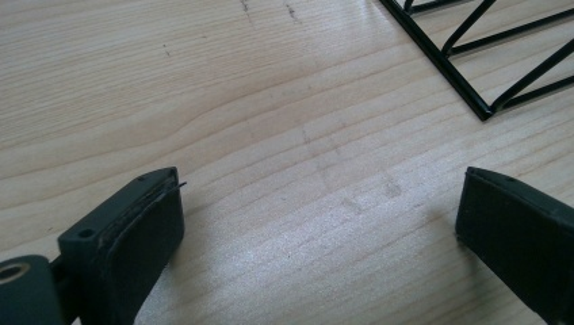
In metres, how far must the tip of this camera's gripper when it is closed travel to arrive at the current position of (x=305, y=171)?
0.005

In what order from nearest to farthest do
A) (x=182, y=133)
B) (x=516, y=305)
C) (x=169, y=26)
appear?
(x=516, y=305)
(x=182, y=133)
(x=169, y=26)

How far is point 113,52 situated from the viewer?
143mm

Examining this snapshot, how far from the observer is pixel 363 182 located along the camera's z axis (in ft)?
0.363

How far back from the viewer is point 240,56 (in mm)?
139

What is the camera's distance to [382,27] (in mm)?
145

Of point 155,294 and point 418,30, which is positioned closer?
point 155,294

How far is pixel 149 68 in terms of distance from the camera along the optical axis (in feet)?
0.451

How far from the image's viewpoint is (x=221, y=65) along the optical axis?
137mm

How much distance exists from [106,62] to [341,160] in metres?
0.120

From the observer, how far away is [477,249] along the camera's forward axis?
8.2 cm

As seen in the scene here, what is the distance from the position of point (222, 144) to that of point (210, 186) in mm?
18

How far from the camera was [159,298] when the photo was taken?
0.095 metres

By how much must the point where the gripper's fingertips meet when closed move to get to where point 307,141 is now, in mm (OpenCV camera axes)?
(-1, -16, 5)

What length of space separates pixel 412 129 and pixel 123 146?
11.8cm

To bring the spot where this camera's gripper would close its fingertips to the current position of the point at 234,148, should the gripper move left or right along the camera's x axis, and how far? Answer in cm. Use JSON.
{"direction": "left", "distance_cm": 3.1}

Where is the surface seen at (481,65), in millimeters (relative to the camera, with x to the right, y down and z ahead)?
(88, -44, 133)

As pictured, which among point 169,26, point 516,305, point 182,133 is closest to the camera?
point 516,305

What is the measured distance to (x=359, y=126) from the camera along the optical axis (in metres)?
0.121

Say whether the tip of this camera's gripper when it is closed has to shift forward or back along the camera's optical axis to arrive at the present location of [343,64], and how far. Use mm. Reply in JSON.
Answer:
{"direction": "forward", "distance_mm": 22}

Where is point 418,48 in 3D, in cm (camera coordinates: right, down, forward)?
(6.2, -5.4, 13.8)

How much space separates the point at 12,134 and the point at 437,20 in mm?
202

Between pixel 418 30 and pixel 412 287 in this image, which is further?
pixel 418 30

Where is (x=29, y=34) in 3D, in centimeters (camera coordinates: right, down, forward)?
(-13.2, -6.6, 14.9)

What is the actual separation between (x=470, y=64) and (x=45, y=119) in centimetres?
19.1

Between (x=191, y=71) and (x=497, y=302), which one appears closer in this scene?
(x=497, y=302)

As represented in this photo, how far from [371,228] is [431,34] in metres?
0.102
